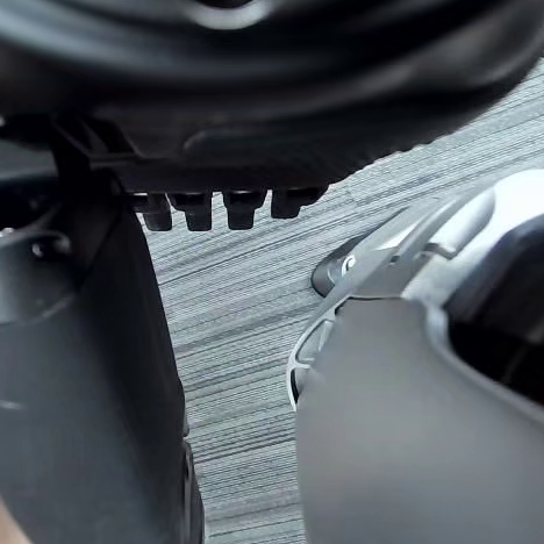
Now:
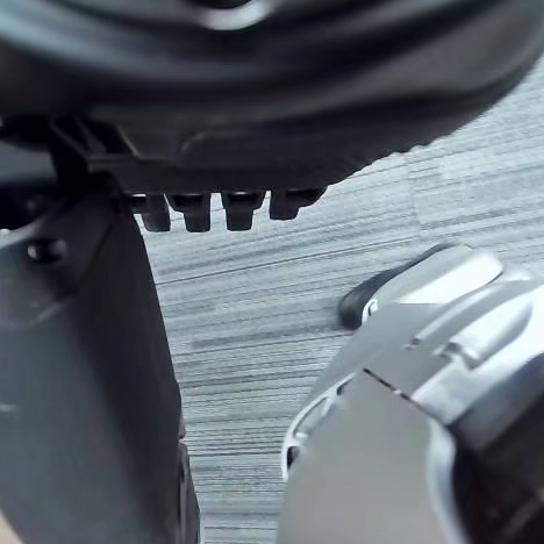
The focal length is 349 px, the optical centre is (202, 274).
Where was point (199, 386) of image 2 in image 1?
hidden
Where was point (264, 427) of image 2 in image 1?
[241, 425]
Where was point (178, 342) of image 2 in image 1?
hidden
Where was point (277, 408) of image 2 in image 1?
[250, 403]
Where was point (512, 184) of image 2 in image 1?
[434, 150]
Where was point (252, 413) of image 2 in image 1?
[227, 413]
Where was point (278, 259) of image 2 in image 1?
[228, 257]
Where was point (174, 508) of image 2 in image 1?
on the gripper
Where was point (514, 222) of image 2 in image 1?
[441, 186]
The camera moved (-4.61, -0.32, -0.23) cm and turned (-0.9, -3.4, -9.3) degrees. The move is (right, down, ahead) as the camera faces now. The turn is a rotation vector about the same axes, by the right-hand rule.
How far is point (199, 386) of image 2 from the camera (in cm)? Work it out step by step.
Same point in image 1: hidden, so can't triangulate
Depth by eye ≈ 63.1 cm
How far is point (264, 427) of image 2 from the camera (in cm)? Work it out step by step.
Same point in image 1: (241, 425)
Lens distortion: small
With the camera's turn undone = (241, 425) rotated by (0.9, 3.4, 9.3) degrees = (237, 425)
Disparity in x = 237 − 264 = -27 px
Pixels from centre = 237 − 202 = 35 px
Depth = (focal length × move right − pixels from centre × move ahead) / disparity = (349 × (-4.61) − 35 × (-0.23)) / (-27) = (-1608.89 − (-8.05)) / (-27) = -1600.84 / (-27) = 59.3 cm
